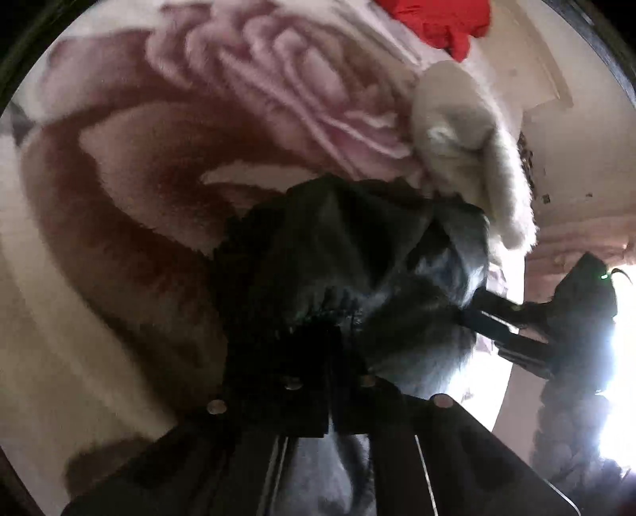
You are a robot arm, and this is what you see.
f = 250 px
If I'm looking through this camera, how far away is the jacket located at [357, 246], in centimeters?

10.5 cm.

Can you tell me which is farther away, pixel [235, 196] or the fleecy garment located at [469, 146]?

The fleecy garment located at [469, 146].

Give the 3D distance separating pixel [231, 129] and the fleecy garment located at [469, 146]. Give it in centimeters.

20.4 cm.

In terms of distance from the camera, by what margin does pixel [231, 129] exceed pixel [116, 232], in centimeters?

4.2 cm.

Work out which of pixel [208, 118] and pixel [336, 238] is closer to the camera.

Pixel [336, 238].

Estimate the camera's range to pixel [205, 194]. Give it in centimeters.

14.6 cm.

